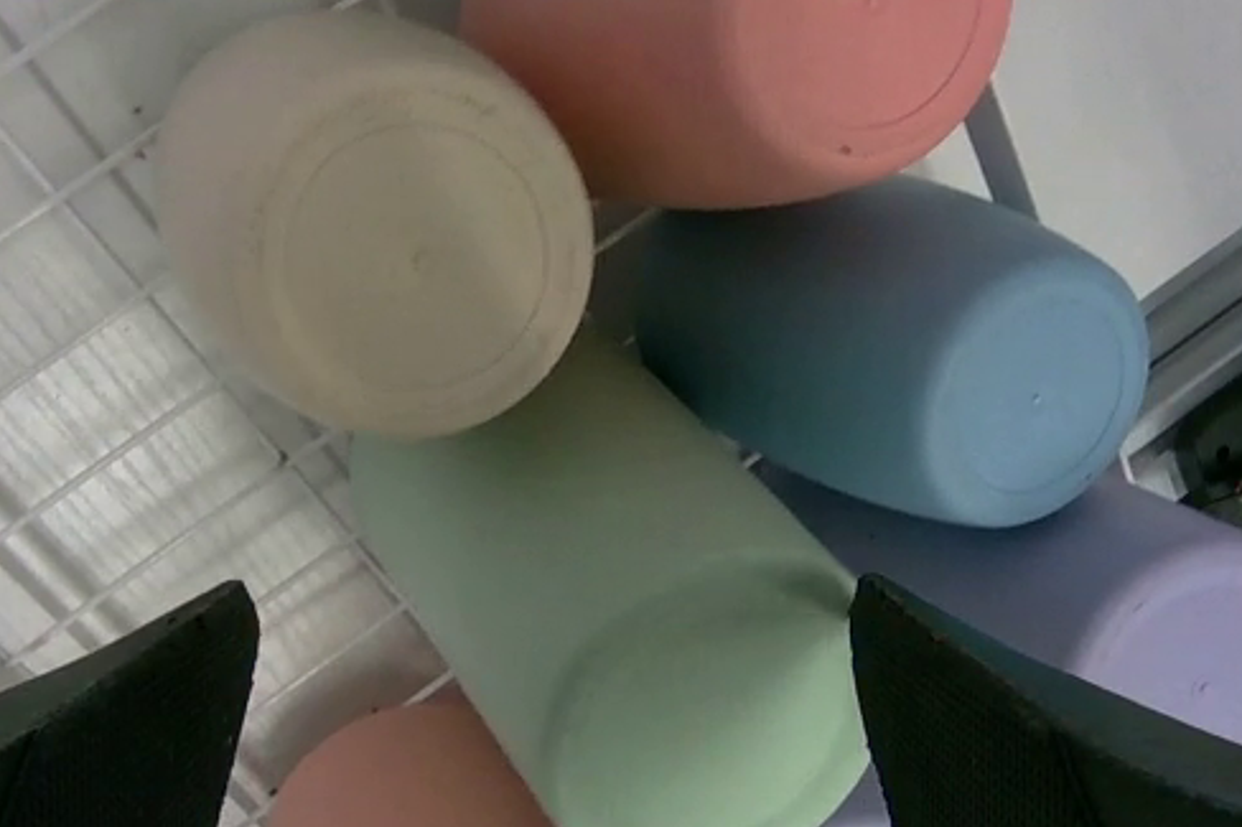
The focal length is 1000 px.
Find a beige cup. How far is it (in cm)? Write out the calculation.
Pixel: (377, 217)
Opposite edges: (234, 358), (510, 82)
Apparent size = sqrt((510 - 234)^2 + (358 - 82)^2) = 390 px
Actual size: about 5.4 cm
Depth = focal length * actual size / apparent size = 1000 * 5.4 / 390 = 13.8 cm
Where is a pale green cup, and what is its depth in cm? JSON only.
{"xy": [619, 624], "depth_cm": 14.5}
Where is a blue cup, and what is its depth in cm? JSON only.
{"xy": [899, 344], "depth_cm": 17.8}
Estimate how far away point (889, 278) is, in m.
0.185
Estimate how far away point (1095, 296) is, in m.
0.176
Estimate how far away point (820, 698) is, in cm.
15.7
